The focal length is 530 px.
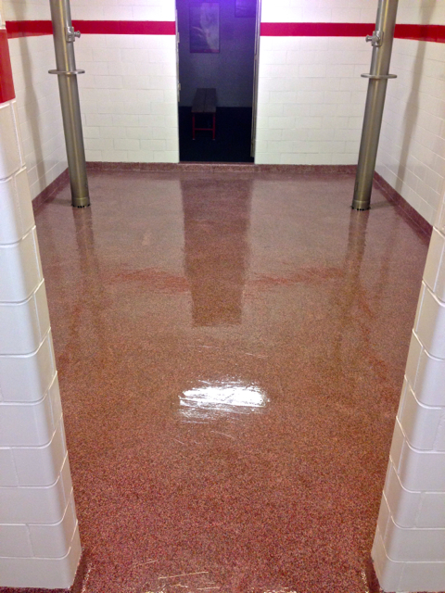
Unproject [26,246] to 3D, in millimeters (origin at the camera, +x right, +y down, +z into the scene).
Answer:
(-454, -115, 1223)

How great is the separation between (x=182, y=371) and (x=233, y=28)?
9485 millimetres

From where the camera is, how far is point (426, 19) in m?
4.67

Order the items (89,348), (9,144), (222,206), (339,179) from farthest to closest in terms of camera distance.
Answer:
1. (339,179)
2. (222,206)
3. (89,348)
4. (9,144)

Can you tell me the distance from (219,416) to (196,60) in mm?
9833

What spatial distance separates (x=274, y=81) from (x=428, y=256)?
5.26 m

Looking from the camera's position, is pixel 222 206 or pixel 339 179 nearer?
pixel 222 206

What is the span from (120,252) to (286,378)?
2030mm

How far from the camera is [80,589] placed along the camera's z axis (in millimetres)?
1662

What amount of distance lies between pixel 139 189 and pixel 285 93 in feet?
6.69

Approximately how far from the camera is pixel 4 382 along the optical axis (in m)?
1.31

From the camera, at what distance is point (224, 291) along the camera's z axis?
3596mm

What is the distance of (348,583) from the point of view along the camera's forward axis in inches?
67.0

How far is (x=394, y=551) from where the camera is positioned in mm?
1574

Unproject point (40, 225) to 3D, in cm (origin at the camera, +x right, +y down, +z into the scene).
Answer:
(-161, -63, 468)

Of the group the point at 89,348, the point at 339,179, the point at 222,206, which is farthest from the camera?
the point at 339,179

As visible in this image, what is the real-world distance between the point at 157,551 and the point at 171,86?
5387mm

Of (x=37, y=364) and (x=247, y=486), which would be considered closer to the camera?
(x=37, y=364)

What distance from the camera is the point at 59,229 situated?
4621mm

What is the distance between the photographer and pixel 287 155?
639 centimetres

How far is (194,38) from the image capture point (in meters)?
10.4

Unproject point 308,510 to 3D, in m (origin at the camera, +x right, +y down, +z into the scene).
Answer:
(0.32, 0.79, 1.96)

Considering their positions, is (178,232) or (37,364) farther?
(178,232)
